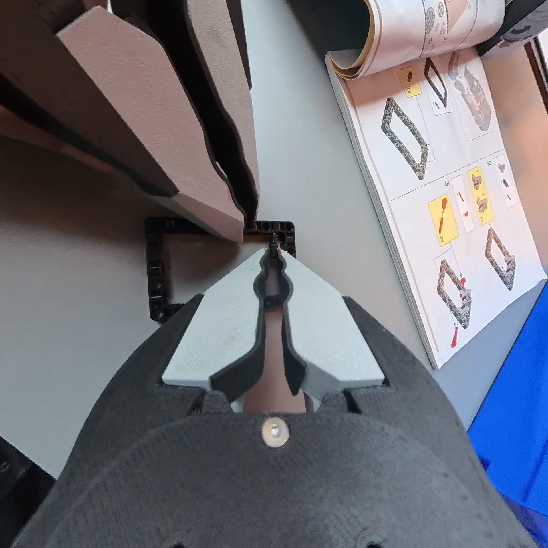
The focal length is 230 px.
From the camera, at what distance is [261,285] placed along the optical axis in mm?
111

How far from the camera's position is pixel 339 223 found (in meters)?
0.18

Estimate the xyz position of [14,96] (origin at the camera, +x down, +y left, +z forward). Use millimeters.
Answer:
(-35, 51, 45)

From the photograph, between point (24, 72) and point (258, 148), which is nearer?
point (24, 72)

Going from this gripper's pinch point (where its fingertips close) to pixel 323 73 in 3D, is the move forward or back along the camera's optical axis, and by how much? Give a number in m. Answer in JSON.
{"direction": "forward", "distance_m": 0.020}

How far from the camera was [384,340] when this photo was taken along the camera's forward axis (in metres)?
0.08

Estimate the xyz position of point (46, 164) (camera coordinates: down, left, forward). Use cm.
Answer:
(-5.4, 11.2, 11.3)

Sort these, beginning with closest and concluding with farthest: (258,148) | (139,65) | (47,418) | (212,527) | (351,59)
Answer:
(212,527) → (139,65) → (47,418) → (258,148) → (351,59)

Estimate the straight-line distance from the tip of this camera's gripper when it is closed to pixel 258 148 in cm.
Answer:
7.0

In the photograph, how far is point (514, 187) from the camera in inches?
10.00

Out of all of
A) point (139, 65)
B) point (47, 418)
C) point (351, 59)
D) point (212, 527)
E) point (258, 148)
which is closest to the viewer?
point (212, 527)

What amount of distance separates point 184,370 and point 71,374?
3.67 inches

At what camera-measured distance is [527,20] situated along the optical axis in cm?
20.2

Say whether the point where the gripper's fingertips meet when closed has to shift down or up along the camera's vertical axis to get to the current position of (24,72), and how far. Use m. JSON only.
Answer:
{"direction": "up", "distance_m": 0.024}

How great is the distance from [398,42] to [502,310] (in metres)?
0.27

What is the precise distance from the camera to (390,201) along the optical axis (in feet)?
0.62

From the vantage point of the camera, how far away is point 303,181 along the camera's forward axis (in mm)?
165

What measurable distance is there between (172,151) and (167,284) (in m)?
0.08

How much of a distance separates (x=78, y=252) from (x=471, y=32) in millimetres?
334

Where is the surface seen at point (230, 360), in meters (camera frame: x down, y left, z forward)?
(0.026, 0.013, 0.069)

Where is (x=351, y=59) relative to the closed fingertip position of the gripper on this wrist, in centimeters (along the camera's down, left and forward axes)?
(-14.9, -5.9, 2.2)

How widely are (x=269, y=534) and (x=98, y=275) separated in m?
0.13

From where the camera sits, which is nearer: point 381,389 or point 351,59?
point 381,389

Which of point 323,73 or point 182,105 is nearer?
point 182,105

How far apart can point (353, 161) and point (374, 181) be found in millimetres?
23

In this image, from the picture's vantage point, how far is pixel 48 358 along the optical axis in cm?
11.2

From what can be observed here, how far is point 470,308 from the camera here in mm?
225
